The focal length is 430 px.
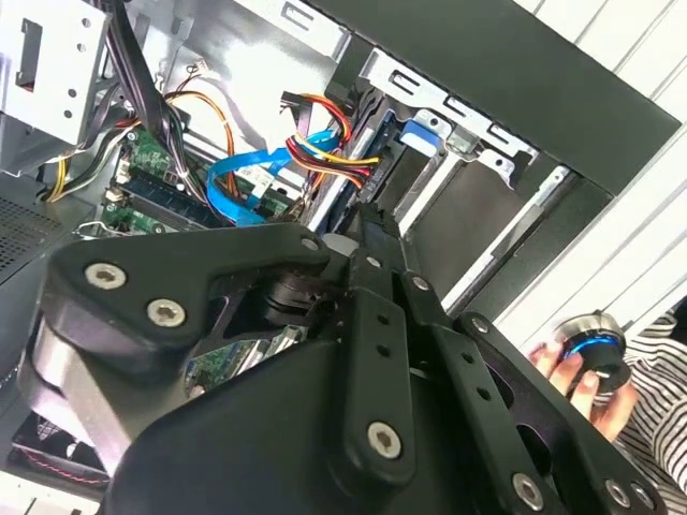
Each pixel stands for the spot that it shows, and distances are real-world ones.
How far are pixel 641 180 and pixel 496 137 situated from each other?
0.265 metres

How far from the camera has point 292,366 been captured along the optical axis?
3.03 inches

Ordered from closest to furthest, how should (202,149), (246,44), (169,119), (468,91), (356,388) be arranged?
(356,388) < (468,91) < (169,119) < (246,44) < (202,149)

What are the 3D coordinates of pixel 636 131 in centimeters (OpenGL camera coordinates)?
(11.8, 5.0, -16.8)

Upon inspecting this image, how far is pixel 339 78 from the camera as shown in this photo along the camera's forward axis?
0.548ft

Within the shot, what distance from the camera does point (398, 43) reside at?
0.511 feet

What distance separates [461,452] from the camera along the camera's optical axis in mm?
75

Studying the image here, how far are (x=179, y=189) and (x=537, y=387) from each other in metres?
0.317

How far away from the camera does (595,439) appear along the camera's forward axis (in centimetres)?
9.0

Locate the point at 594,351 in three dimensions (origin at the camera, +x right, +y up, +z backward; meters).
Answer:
(0.246, -0.093, -0.411)

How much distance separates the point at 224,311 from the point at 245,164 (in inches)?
6.19

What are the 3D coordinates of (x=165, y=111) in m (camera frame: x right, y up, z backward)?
(-0.106, 0.087, -0.255)

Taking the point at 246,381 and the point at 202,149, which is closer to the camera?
the point at 246,381

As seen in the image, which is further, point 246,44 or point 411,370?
point 246,44

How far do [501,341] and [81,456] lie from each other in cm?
36.7

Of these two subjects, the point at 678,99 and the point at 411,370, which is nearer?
the point at 411,370

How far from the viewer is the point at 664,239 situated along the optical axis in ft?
1.265

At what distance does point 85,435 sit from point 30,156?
0.211 metres

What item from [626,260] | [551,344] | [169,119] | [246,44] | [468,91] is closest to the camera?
[468,91]

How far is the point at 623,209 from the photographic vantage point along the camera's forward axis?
14.69 inches

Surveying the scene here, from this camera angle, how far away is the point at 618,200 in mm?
369

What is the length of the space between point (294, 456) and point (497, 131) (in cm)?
15.5

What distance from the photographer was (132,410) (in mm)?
64
